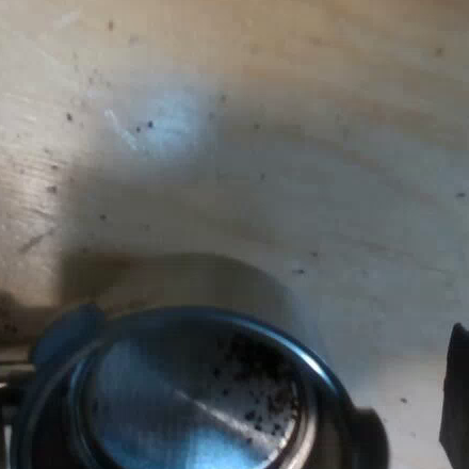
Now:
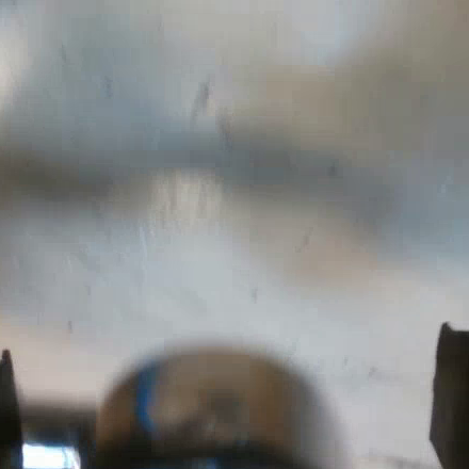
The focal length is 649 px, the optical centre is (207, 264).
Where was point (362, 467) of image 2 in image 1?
out of view
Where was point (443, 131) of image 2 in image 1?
[356, 305]
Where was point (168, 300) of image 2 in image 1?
out of view
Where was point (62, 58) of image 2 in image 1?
out of view
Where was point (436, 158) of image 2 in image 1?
[351, 343]
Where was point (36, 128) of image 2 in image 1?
out of view
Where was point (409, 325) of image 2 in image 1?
out of view
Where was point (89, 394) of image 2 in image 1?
out of view
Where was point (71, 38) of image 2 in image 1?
out of view
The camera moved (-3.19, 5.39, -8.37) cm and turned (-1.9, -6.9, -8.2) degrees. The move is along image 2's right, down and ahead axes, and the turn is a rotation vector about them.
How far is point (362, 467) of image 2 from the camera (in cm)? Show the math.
Match in image 1: out of view, so can't triangulate
Depth ≈ 27.6 cm
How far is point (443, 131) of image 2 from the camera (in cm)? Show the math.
Match in image 1: (356, 305)
Lens distortion: small
Corrected for the turn = (356, 305) rotated by (1.9, 6.9, 8.2) degrees = (434, 312)
Shift in y = 312 − 131 = 181 px
Pixels from centre = 312 − 264 = 48 px
Depth = (focal length × move down − pixels from centre × move ahead) ÷ shift = (649 × 5.39 − 48 × (-8.37)) ÷ 181 = (3498.11 − (-401.76)) ÷ 181 = 3899.87 ÷ 181 = 21.5 cm
